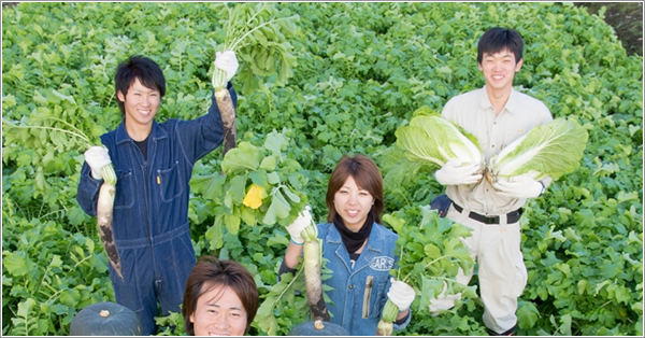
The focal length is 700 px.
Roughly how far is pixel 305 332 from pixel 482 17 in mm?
7853

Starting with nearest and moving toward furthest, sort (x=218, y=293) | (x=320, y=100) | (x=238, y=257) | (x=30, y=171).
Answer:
1. (x=218, y=293)
2. (x=238, y=257)
3. (x=30, y=171)
4. (x=320, y=100)

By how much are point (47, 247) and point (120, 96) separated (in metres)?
1.69

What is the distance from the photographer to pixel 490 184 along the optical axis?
3680 mm

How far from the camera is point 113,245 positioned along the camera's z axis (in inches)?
128

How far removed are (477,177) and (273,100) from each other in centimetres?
314

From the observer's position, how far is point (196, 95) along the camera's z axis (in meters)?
6.55

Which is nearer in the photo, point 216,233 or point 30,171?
point 216,233

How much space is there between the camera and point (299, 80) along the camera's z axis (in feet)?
24.3

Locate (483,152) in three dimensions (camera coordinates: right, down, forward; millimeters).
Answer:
(854, -89, 3723)

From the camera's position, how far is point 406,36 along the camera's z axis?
8.43 meters

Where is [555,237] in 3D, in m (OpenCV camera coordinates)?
(1.50, 0.44, 4.51)

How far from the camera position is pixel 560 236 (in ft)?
14.7

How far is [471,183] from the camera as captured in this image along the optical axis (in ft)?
11.8

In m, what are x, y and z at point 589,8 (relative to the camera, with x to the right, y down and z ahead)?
(4.90, -2.95, 12.85)

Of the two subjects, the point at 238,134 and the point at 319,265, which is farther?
the point at 238,134

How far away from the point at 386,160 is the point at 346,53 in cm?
373

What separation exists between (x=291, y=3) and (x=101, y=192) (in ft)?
23.8

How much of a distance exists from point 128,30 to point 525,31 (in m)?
5.03

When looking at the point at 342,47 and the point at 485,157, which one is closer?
the point at 485,157

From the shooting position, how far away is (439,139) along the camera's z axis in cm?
361

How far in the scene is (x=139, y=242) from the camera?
3338mm

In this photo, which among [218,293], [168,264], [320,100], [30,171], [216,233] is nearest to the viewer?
[218,293]
